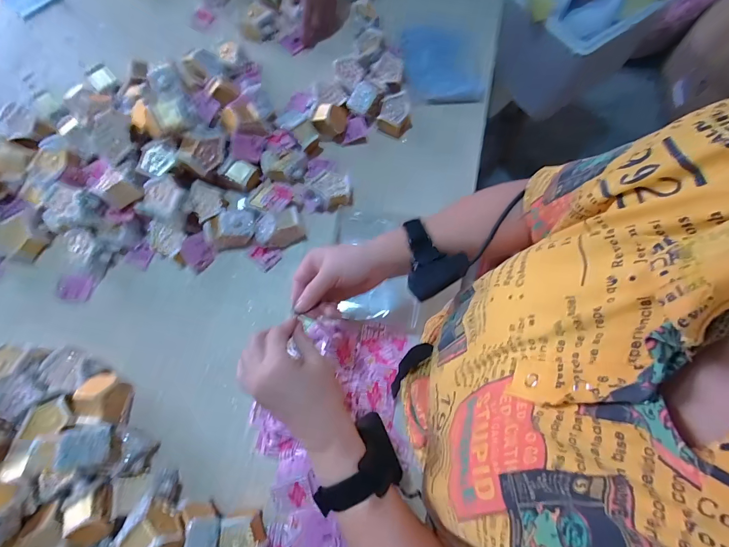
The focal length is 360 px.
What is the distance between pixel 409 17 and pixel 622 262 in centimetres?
95.4

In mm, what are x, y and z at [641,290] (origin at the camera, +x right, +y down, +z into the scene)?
(156, 9, 197)

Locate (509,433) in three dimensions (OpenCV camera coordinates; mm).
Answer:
(96, 106, 236)

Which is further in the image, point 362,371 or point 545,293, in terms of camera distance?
point 362,371

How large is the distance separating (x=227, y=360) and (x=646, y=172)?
24.73 inches

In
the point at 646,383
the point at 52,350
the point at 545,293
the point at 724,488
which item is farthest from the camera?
the point at 52,350

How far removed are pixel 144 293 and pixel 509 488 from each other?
63.3 cm

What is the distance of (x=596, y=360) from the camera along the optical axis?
0.205 m

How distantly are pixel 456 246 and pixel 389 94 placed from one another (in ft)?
1.536

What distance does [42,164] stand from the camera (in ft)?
2.072

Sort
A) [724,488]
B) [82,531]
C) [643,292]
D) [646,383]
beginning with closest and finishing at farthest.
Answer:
[724,488] → [646,383] → [643,292] → [82,531]

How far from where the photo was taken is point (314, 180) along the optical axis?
0.669 metres

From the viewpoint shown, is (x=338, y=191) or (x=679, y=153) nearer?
(x=679, y=153)

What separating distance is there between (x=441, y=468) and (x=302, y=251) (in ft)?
1.517

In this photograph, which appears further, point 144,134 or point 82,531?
point 144,134

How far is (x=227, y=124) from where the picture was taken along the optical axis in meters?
0.638

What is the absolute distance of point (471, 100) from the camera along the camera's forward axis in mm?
778

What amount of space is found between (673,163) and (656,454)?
0.549 ft

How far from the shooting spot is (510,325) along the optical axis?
27.7 centimetres

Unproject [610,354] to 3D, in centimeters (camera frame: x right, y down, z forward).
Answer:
(13.9, 4.6, 19.9)

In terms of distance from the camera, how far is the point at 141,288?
0.635 metres

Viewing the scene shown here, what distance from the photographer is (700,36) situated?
1344 mm

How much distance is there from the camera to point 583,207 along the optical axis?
264 mm
